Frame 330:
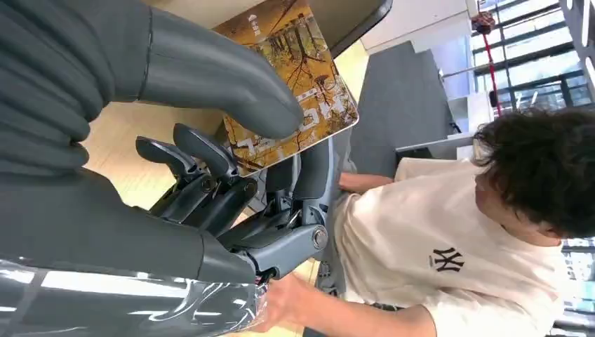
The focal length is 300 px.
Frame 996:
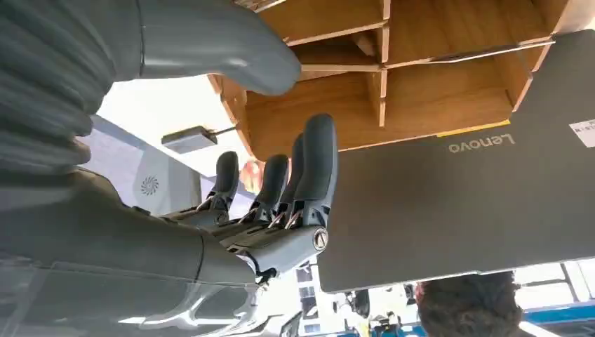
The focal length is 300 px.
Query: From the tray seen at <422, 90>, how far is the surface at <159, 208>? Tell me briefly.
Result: Close to 1.427 m.
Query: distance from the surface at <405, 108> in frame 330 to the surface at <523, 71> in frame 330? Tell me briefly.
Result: Looks like 3.084 m.
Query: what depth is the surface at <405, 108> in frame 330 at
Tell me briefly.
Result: Close to 3.421 m.
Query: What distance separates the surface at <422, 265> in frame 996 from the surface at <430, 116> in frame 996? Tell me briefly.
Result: I'd say 0.127 m.
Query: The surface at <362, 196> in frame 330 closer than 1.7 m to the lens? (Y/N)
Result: Y.
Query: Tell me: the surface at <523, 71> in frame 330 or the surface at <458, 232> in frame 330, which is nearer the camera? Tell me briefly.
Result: The surface at <458, 232> in frame 330 is closest.
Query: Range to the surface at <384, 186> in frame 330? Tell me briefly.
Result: 0.892 m.
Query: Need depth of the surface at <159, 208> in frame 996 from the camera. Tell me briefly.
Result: Around 1.424 m.
